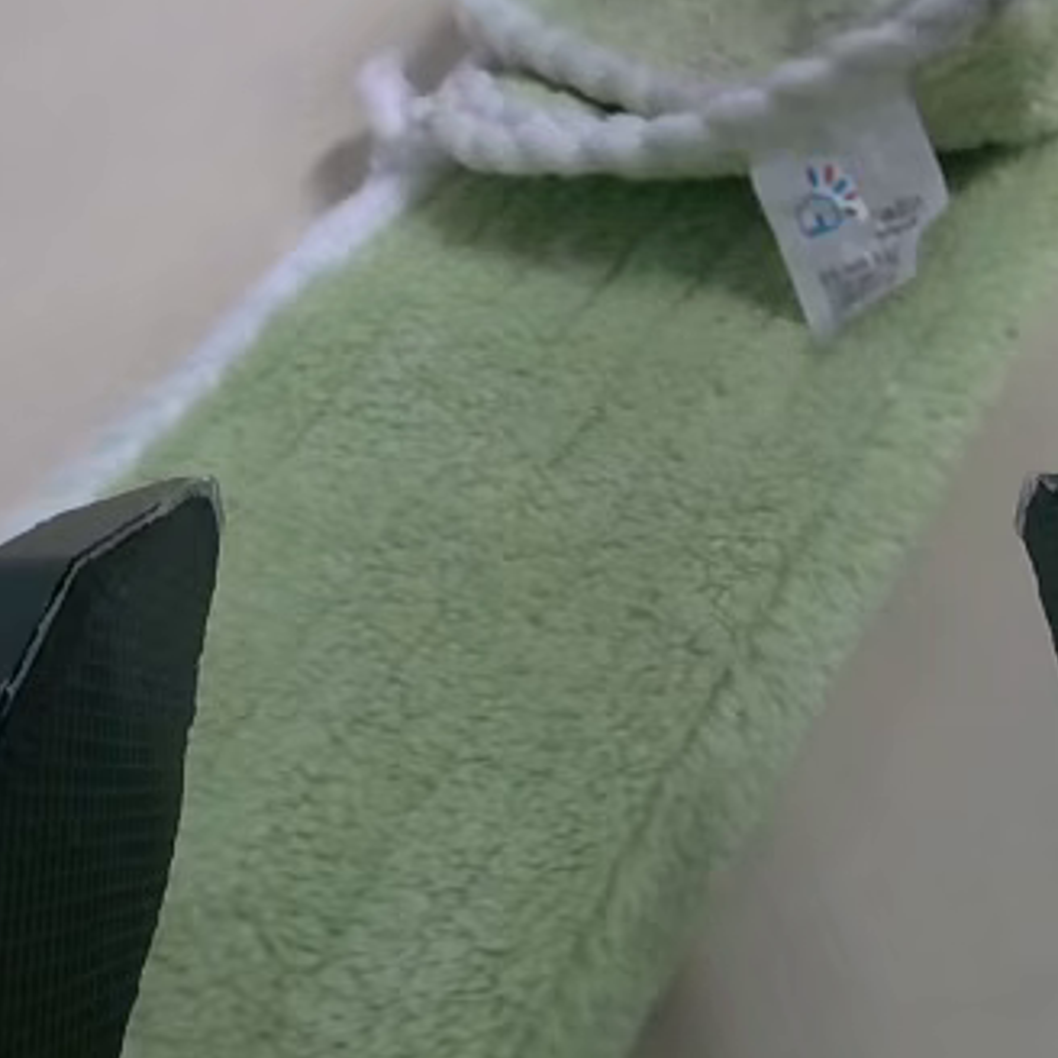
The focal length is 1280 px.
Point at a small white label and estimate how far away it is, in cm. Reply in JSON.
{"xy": [849, 227], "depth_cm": 17.8}
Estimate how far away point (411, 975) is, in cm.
12.5
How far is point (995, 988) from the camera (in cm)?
11.8
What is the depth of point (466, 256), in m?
0.201
